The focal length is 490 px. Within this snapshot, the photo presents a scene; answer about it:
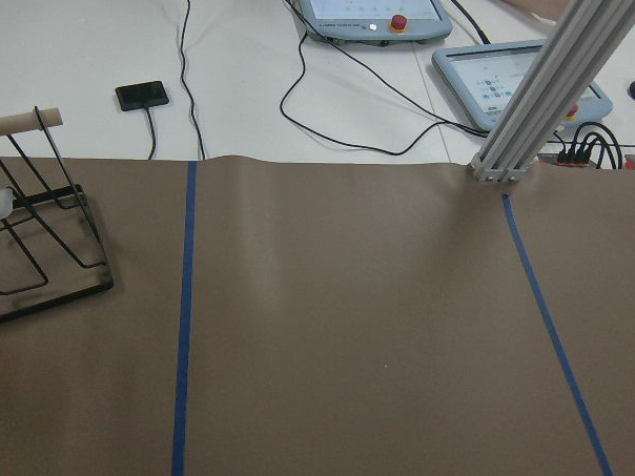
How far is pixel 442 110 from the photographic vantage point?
87.8 centimetres

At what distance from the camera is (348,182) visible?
616mm

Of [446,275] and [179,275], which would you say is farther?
[446,275]

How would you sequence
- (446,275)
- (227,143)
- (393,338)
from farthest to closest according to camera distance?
1. (227,143)
2. (446,275)
3. (393,338)

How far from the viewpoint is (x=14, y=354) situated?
1.477 feet

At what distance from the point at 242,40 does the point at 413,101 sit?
338 mm

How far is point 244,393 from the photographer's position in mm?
461

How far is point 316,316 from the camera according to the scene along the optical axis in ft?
1.682

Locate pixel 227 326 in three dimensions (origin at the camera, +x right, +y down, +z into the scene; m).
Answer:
(-0.090, 0.089, 0.493)

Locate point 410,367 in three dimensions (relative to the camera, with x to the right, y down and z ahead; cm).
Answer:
(9.5, 13.2, 49.7)

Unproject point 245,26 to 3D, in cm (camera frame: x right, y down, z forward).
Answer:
(-13.8, -40.4, 93.1)

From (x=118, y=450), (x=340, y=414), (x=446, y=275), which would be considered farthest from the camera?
(x=446, y=275)

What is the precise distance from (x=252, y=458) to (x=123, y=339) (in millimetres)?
166

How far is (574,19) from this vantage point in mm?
459

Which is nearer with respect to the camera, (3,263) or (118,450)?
(118,450)

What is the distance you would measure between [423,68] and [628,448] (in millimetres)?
711

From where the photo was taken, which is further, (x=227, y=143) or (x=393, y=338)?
(x=227, y=143)

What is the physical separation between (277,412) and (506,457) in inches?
8.73

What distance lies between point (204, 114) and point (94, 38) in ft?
0.859

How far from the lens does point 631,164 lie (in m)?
0.854

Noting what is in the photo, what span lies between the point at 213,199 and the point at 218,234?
0.050 metres

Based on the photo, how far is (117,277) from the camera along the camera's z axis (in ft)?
1.655

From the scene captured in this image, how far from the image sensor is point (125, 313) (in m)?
0.485
